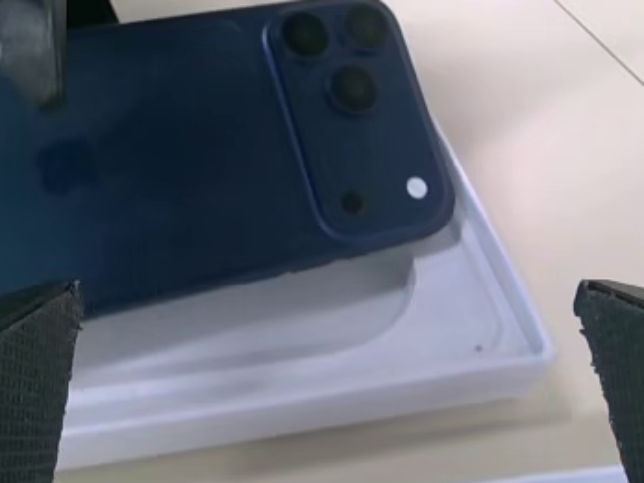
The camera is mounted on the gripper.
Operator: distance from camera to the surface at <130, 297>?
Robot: 0.173m
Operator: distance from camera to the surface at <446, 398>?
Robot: 0.187m
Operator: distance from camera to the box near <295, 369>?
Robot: 0.185m
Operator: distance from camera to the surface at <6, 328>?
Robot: 0.075m
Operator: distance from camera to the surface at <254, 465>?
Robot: 0.172m
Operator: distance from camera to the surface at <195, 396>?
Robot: 0.174m
